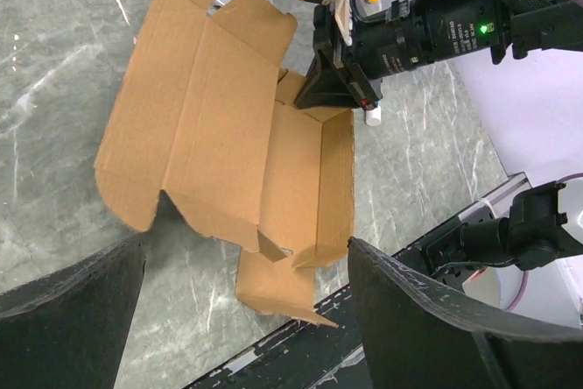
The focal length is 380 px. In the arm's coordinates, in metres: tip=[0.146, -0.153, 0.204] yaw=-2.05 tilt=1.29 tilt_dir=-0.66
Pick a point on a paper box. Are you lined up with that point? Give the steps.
Paper box: at (211, 139)
Going straight down, the gripper lands at: (126, 291)
Offset right in the picture ≈ 0.038 m
Offset up in the picture ≈ 0.119 m
Picture right, in the arm's axes = (cos(yaw), sin(yaw)) = (cos(-2.05), sin(-2.05)) = (-0.461, -0.887)
Picture up, in the arm's axes = (-sin(yaw), cos(yaw)) = (0.887, -0.461)
Move = offset right × picture right + offset up × picture up = 0.038 × (-0.461, -0.887) + 0.119 × (0.887, -0.461) = (0.088, -0.089) m
Target = tip + move = (0.146, -0.153) + (0.088, -0.089) = (0.234, -0.242) m
Length of the move = √(0.088² + (-0.089)²) = 0.125 m
Lined up (within 0.02 m)? 0.125 ≥ 0.02, so no
